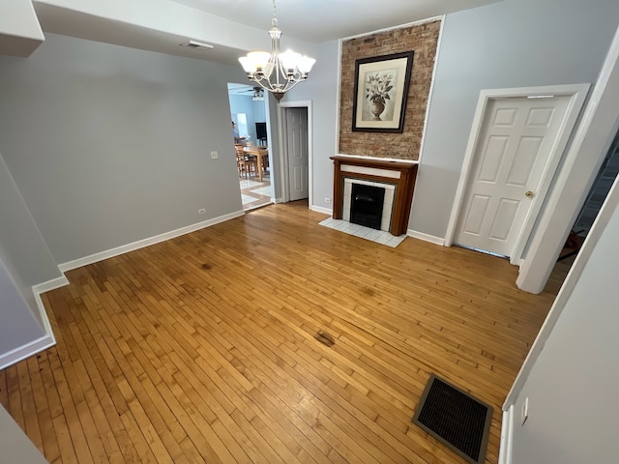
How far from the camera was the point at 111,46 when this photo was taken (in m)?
2.87

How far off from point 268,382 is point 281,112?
4.69 meters

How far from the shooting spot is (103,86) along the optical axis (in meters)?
2.93

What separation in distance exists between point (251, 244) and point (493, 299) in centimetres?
314

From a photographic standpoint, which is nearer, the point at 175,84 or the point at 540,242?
the point at 540,242

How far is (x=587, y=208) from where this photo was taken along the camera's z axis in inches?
157

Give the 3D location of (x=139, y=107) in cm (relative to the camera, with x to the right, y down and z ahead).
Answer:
(-223, -163, 323)

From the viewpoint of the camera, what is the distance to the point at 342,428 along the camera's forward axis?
5.04 ft

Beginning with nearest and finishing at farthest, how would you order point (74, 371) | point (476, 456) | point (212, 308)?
point (476, 456) < point (74, 371) < point (212, 308)

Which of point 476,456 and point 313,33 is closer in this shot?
point 476,456

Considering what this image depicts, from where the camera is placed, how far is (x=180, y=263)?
3299mm

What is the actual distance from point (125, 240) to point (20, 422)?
241 centimetres

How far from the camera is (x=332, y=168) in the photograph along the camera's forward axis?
15.0 feet

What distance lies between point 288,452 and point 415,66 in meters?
4.20

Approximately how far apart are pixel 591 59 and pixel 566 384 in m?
3.03

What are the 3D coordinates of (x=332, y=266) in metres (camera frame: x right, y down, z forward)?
(0.30, 0.45, 3.22)

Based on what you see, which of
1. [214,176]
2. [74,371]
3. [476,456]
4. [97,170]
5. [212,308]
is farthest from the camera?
[214,176]

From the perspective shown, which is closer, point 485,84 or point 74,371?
point 74,371

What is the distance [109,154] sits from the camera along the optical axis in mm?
3129

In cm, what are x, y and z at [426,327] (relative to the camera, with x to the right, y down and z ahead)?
(108, 88, 228)

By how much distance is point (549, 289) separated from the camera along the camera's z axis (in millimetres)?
2766

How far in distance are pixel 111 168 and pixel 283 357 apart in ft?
10.5

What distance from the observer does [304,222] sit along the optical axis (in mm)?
4582
